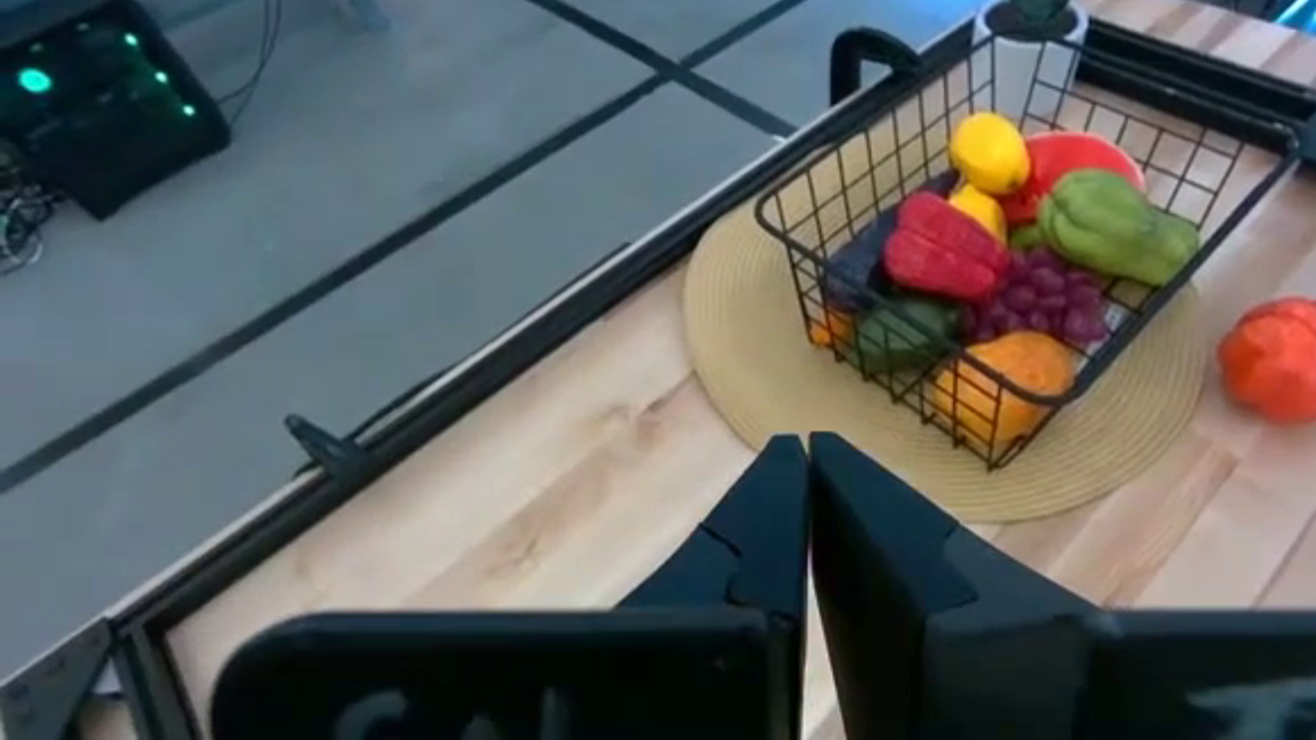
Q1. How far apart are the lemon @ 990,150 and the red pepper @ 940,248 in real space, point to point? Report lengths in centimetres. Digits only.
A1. 11.6

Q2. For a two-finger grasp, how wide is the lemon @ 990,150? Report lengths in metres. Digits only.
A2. 0.063

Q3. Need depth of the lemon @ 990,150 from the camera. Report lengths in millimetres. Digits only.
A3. 526

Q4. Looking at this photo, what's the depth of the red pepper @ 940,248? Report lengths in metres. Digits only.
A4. 0.460

